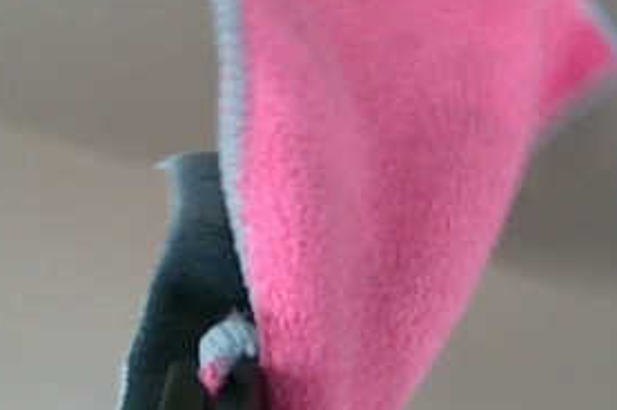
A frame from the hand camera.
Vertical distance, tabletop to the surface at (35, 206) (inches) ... 0.0
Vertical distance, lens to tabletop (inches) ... 14.2
